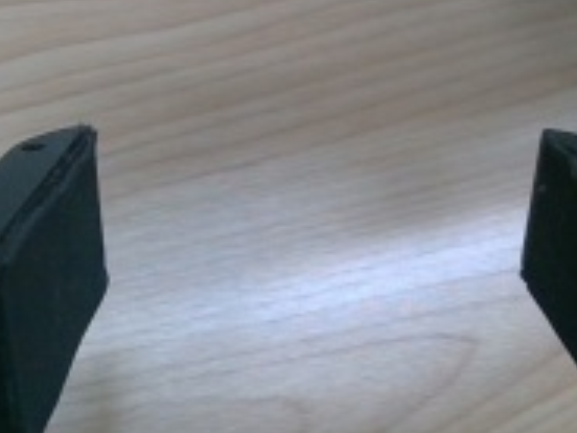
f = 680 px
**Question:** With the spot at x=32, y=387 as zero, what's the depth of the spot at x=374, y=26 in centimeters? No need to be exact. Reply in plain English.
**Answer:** The distance from the camera to the spot at x=374, y=26 exceeds that to the spot at x=32, y=387 by 11 cm.

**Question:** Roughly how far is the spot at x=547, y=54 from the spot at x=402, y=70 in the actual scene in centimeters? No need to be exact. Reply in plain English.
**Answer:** Taking depth into account, the spot at x=547, y=54 and the spot at x=402, y=70 are 5 cm apart.

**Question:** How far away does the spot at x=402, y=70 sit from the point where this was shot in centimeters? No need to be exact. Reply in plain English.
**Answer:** The camera is separated from the spot at x=402, y=70 by 18 cm.

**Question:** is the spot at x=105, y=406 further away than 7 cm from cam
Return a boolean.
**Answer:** true

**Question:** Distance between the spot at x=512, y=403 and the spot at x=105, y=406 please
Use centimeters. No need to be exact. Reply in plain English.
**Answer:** Measured in 3D, the distance from the spot at x=512, y=403 to the spot at x=105, y=406 is 8 cm.

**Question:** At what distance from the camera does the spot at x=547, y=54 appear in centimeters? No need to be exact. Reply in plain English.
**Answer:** The spot at x=547, y=54 is at a depth of 19 cm.

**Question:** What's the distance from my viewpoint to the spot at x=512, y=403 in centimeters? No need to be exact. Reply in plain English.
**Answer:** Judging by eye, the spot at x=512, y=403 is 14 cm from the camera.

